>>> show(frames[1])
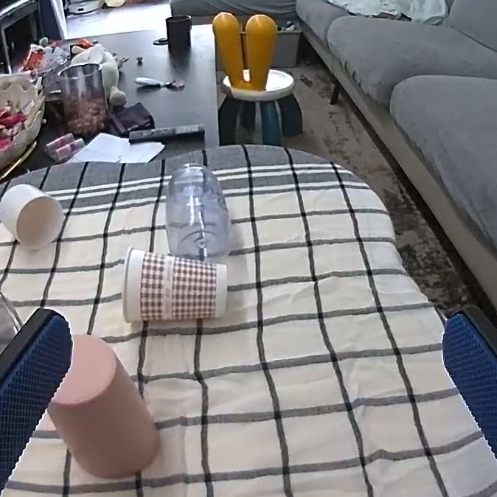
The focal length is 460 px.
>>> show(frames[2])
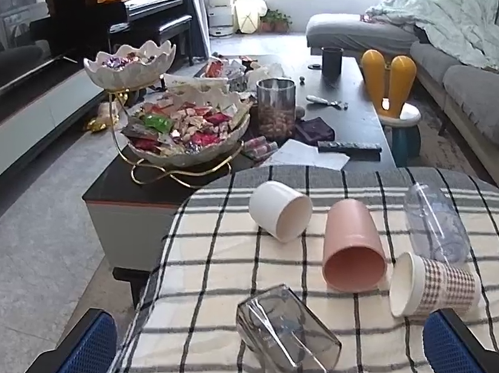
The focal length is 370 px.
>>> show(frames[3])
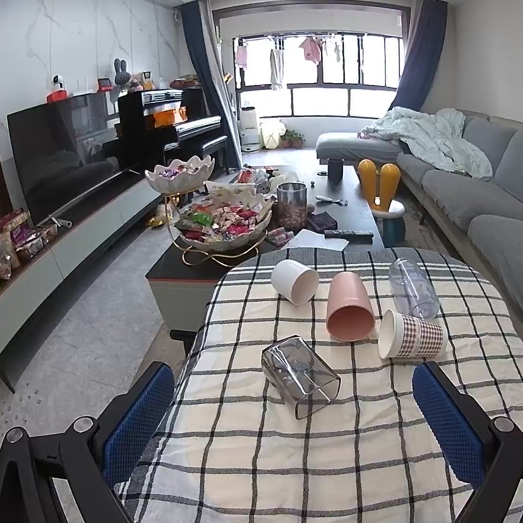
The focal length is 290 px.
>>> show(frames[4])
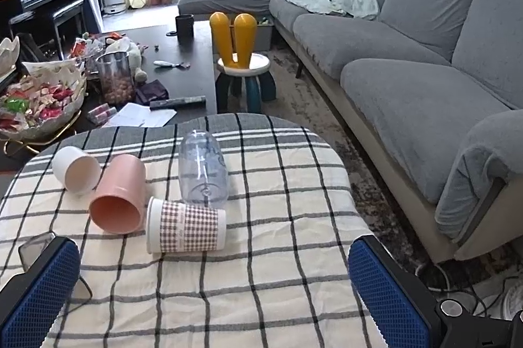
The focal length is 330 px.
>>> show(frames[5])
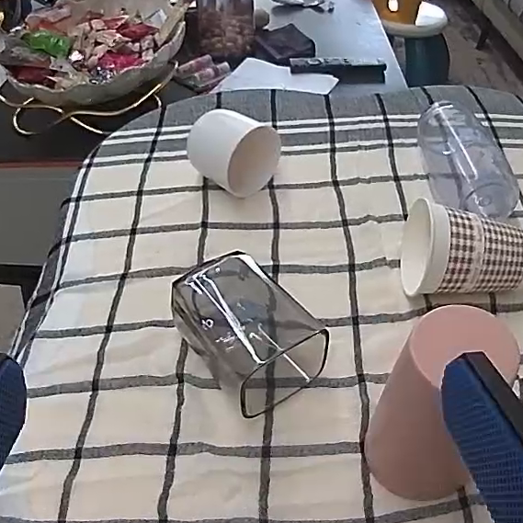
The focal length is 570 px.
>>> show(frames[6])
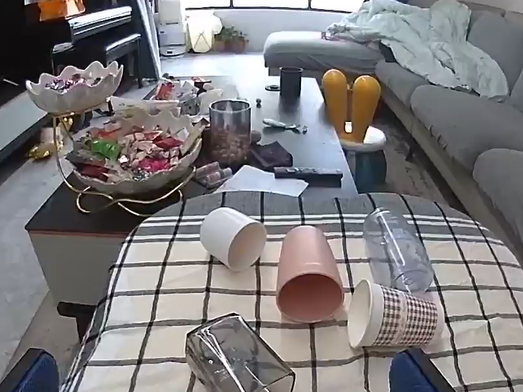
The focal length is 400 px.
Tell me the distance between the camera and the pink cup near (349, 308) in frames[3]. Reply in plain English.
17.4 inches from the camera.
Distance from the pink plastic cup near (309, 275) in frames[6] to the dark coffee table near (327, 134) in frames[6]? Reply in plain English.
Close to 32.2 inches.
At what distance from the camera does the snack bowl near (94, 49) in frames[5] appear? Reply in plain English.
Around 30.9 inches.
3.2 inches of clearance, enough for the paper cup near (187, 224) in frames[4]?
yes
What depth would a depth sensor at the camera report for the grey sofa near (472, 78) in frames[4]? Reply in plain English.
Close to 38.9 inches.
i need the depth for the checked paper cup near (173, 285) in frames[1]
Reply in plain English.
Around 15.4 inches.
